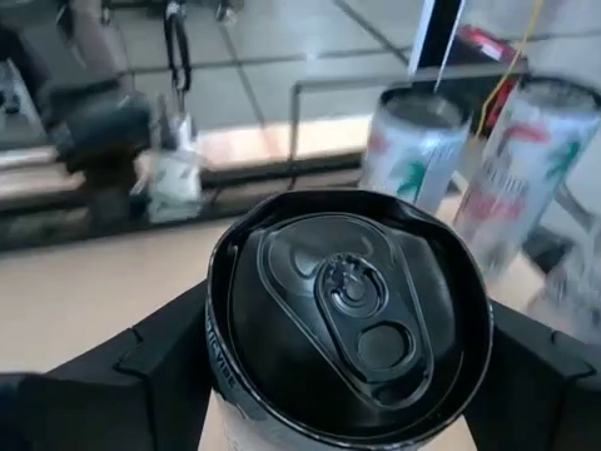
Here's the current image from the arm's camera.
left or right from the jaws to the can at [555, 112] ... right
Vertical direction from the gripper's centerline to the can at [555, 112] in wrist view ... up
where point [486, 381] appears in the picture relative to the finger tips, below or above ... below
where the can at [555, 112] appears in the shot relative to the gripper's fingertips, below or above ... above
